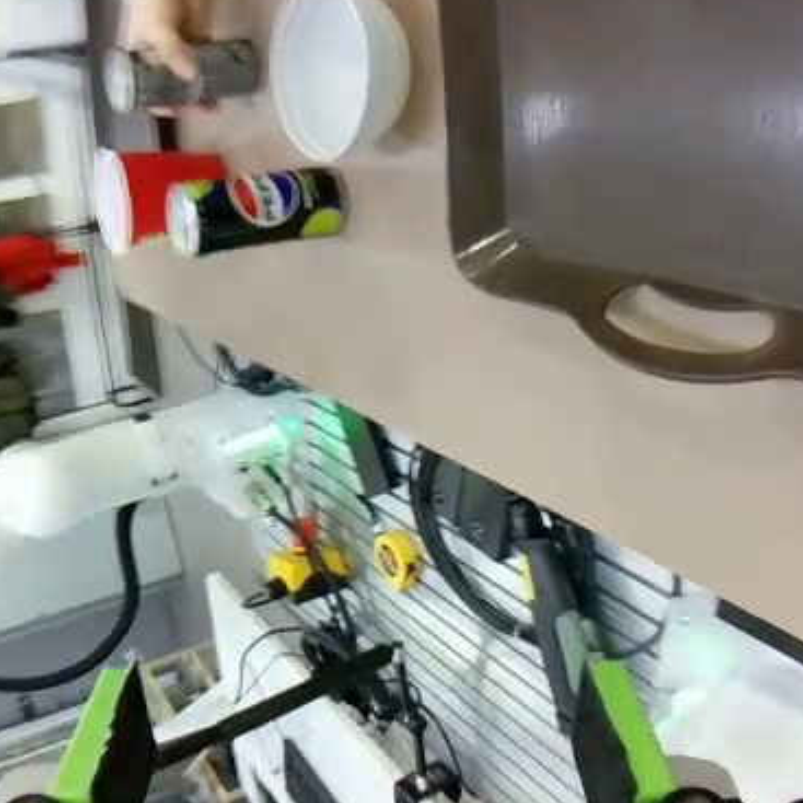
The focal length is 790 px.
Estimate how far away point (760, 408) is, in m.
0.30
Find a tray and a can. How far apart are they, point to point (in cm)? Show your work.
Tray: at (740, 112), depth ≈ 26.3 cm
Can: at (263, 206), depth ≈ 50.9 cm
Offset across the image ≈ 21.1 cm
Depth offset = 50.9 - 26.3 = 24.6 cm
Total distance = sqrt(offset across the image^2 + depth offset^2) = sqrt(21.1^2 + 24.6^2) = 32.4 cm
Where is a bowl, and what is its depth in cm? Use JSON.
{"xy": [342, 57], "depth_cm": 48.4}
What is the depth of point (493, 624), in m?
0.76
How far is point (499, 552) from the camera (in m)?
0.71
